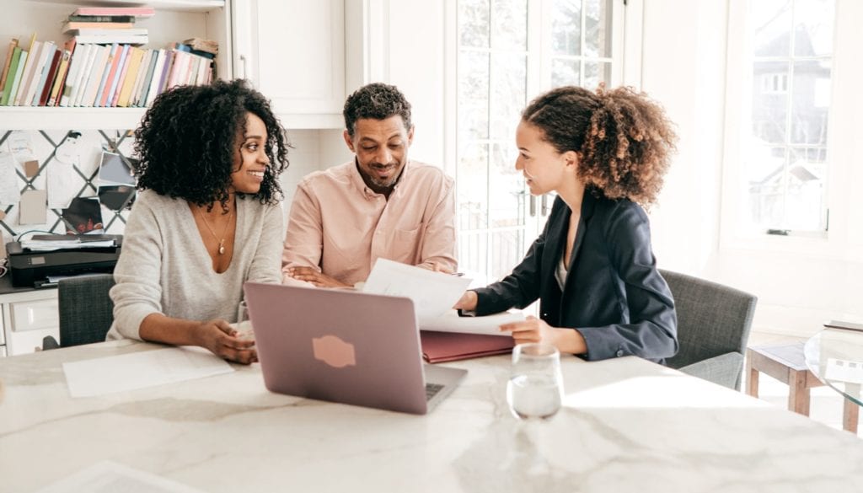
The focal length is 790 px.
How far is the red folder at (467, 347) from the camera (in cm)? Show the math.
Endpoints: (421, 346), (512, 351)
True size: about 17.9 cm
Apparent size = sqrt((512 - 421)^2 + (351 - 346)^2) = 91 px
Distance from the camera = focal length * true size / apparent size = 790 * 17.9 / 91 = 155.4 cm
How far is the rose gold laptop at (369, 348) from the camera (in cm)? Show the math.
Endpoints: (255, 345), (466, 372)
True size: about 33.5 cm
Apparent size = sqrt((466 - 255)^2 + (372 - 345)^2) = 213 px
Distance from the camera = focal length * true size / apparent size = 790 * 33.5 / 213 = 124.2 cm
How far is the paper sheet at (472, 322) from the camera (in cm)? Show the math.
Endpoints: (418, 320), (521, 320)
True size: about 20.8 cm
Apparent size = 521 - 418 = 103 px
Distance from the camera = focal length * true size / apparent size = 790 * 20.8 / 103 = 159.5 cm
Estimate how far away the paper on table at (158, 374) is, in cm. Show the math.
Endpoints: (68, 391), (234, 366)
True size: about 31.0 cm
Apparent size = sqrt((234 - 68)^2 + (391 - 366)^2) = 168 px
Distance from the camera = focal length * true size / apparent size = 790 * 31.0 / 168 = 145.8 cm
